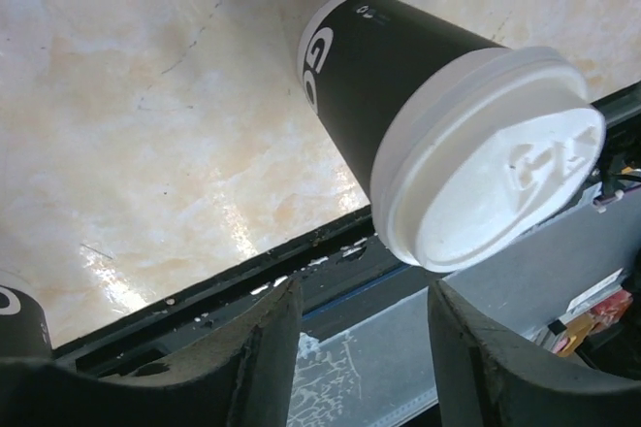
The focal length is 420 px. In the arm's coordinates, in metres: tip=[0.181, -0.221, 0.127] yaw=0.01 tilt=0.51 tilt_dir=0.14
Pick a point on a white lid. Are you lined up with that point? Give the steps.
White lid: pixel (475, 180)
Going straight down, the gripper lands at: (255, 129)
Offset right in the image ≈ 0.034 m
Offset up in the image ≈ 0.041 m, after correcting for the viewing angle (in raw pixels, the point is below the landing spot)
Image right, in the arm's axes = (cos(yaw), sin(yaw)) = (cos(0.01), sin(0.01)) = (1.000, 0.010)
Image up, in the arm's axes = (-sin(yaw), cos(yaw)) = (-0.010, 1.000)
Move = offset right × image right + offset up × image up = 0.034 × (1.000, 0.010) + 0.041 × (-0.010, 1.000) = (0.034, 0.041) m
Target = tip + move = (0.181, -0.221) + (0.034, 0.041) = (0.215, -0.180) m
Length of the move = √(0.034² + 0.041²) = 0.053 m
Lined up (within 0.02 m)? 0.053 ≥ 0.02, so no
